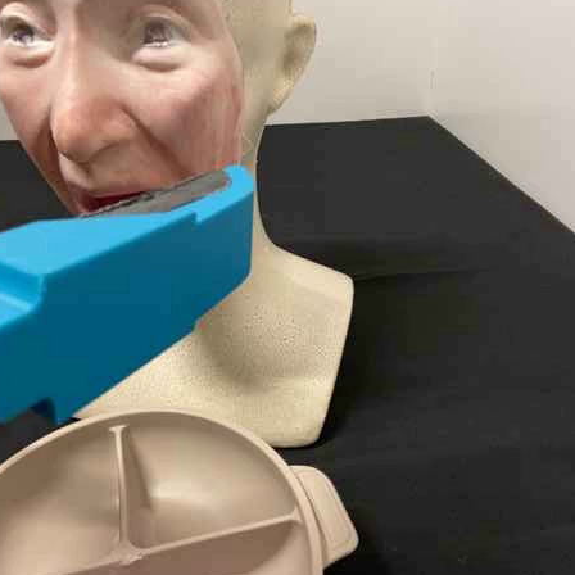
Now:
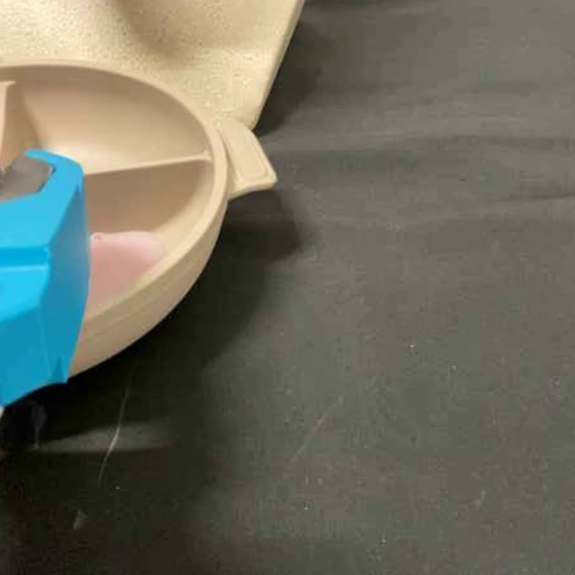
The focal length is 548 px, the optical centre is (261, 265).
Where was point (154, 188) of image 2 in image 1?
[251, 545]
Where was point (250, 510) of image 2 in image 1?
out of view
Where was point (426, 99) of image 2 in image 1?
[464, 399]
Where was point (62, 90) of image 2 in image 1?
[163, 429]
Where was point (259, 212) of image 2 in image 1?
hidden
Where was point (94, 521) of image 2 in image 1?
out of view
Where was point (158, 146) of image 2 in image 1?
[245, 483]
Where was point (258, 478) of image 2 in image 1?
out of view
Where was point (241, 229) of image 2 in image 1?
hidden
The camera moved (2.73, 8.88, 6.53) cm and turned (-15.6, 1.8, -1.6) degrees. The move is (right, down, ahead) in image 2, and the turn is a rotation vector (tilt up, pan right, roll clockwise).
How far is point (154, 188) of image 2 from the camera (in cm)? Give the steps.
Same point in image 1: (251, 545)
Lens distortion: small
Corrected for the turn = (251, 545) rotated by (15.6, -1.8, 1.6) degrees = (230, 376)
Parallax in y = 376 − 188 = 188 px
Pixels from centre = 376 − 265 = 111 px
Depth = (focal length × move down − pixels from centre × move ahead) ÷ parallax = (548 × 8.88 − 111 × 6.53) ÷ 188 = (4866.24 − 724.83) ÷ 188 = 4141.41 ÷ 188 = 22.0 cm
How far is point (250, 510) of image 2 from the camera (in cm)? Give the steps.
Same point in image 1: out of view, so can't triangulate
Depth ≈ 17.2 cm
